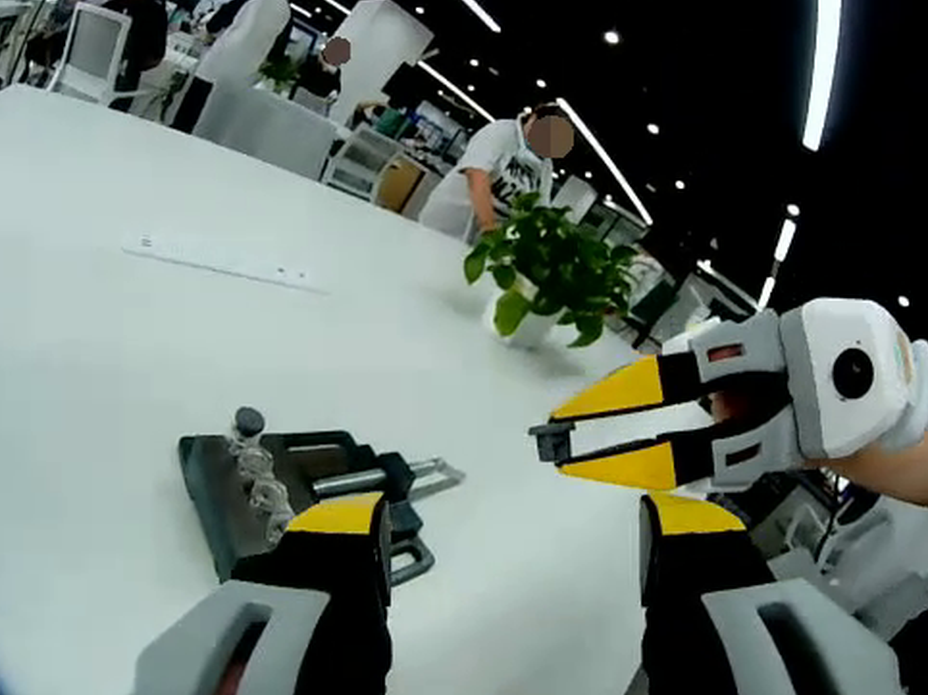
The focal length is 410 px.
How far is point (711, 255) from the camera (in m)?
5.31
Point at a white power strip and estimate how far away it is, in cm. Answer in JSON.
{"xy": [199, 253], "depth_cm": 38.8}
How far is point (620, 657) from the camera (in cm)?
26.0
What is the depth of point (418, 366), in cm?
54.0
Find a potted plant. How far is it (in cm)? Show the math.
Pixel: (563, 276)
Endpoints: (478, 241), (605, 313)
Span in pixels = √((605 − 478)² + (313 − 241)²) = 146 px
True span ≈ 30.4 cm
Depth = focal length × true span ÷ span in pixels = 410 × 30.4 ÷ 146 = 85.4 cm
